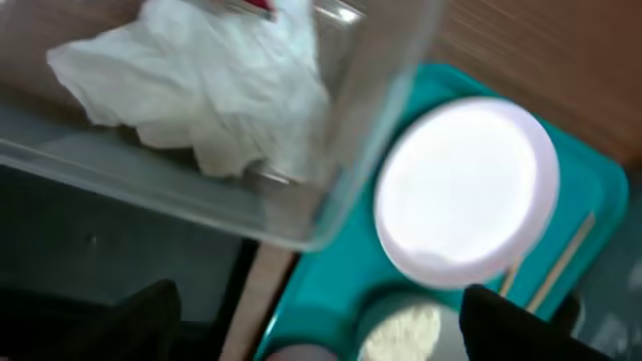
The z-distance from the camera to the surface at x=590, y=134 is 33.1 centimeters.
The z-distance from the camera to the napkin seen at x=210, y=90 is 24.4 centimeters.
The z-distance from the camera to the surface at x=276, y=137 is 26.7 centimeters.
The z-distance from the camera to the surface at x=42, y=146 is 18.5 centimeters.
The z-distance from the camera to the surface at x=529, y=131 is 29.4 centimeters.
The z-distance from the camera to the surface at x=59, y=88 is 24.3 centimeters.
